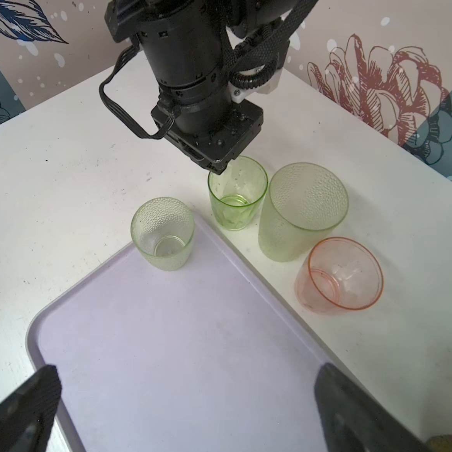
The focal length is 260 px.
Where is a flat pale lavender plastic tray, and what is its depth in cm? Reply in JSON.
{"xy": [180, 341], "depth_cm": 31.7}
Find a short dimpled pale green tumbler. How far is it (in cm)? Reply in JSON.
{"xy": [162, 233], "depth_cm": 37.3}
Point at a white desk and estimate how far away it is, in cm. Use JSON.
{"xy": [59, 201], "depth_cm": 41.4}
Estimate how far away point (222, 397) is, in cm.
29.0
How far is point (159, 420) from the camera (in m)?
0.28
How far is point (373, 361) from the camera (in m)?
0.30
